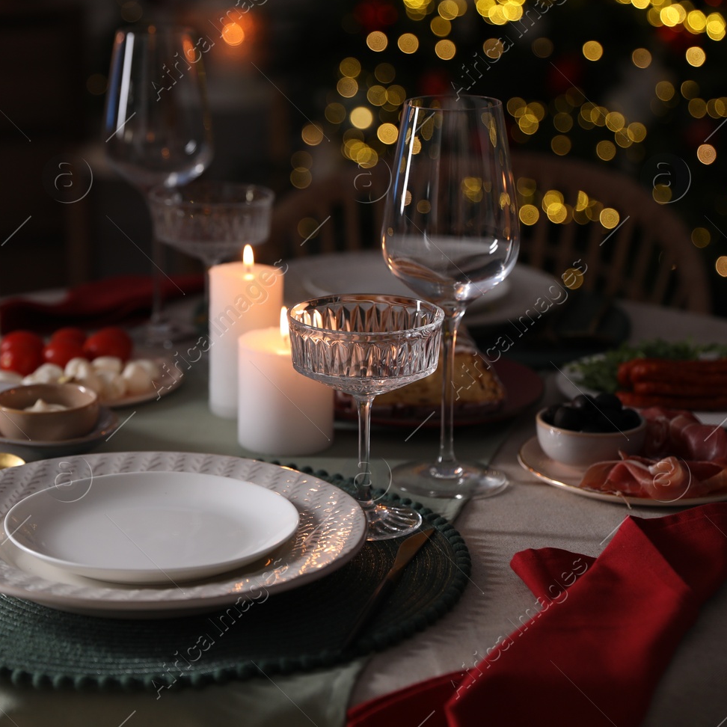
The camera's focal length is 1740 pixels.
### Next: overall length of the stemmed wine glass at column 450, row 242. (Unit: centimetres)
26.1 centimeters

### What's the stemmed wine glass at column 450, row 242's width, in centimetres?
8.7 centimeters

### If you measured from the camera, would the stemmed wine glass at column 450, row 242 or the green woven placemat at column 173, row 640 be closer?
The green woven placemat

